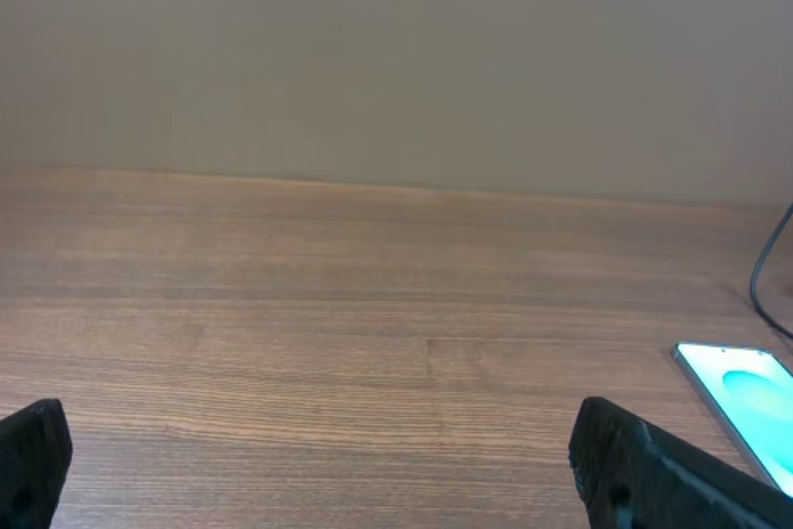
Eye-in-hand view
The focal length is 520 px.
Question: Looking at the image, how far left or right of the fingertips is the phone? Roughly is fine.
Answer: 0.29 metres to the right, more or less.

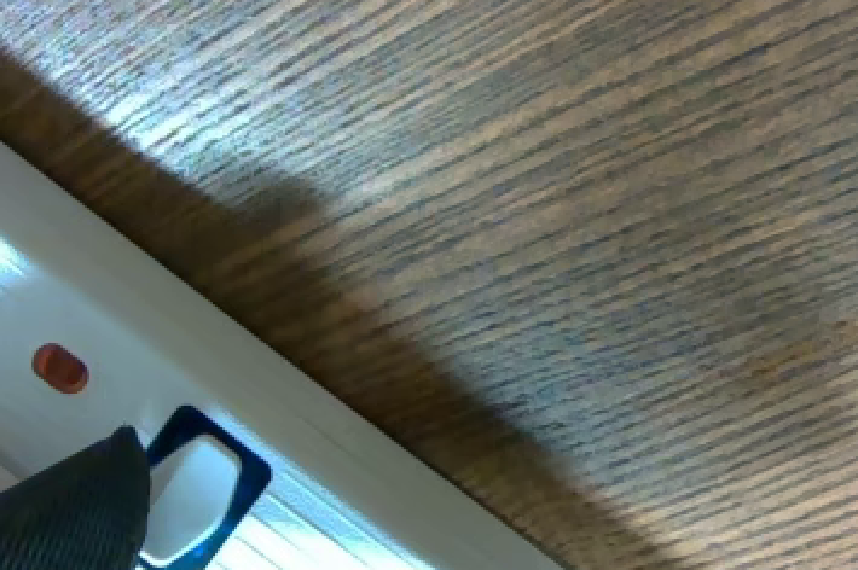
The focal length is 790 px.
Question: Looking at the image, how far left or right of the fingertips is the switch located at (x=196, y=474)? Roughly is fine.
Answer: 0.04 metres to the left, more or less.

